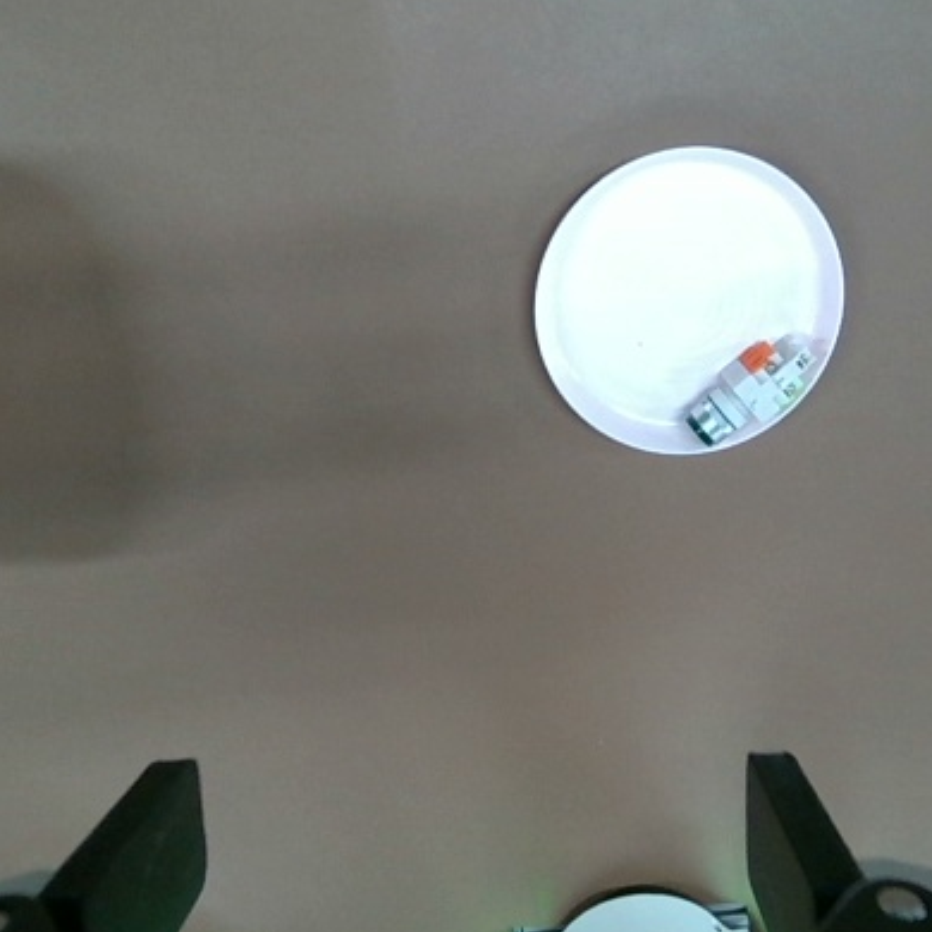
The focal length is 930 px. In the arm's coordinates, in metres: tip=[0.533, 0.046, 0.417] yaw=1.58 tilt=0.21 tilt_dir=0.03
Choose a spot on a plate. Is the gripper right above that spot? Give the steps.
Plate: pixel (663, 280)
Where the gripper would land: (508, 310)
Offset right in the picture: about 0.094 m
Offset up in the picture: about 0.017 m
Picture right, in the arm's axes = (cos(yaw), sin(yaw)) = (cos(1.58), sin(1.58)) = (-0.009, 1.000)
Picture up, in the arm's axes = (-sin(yaw), cos(yaw)) = (-1.000, -0.009)
Move = offset right * picture right + offset up * picture up = 0.094 * (-0.009, 1.000) + 0.017 * (-1.000, -0.009) = (-0.018, 0.094) m
Target = tip + move = (0.533, 0.046) + (-0.018, 0.094) = (0.515, 0.140) m
Distance to move = sqrt((-0.018)^2 + 0.094^2) = 0.096 m
Lined up (within 0.02 m)? 0.096 >= 0.02, so no
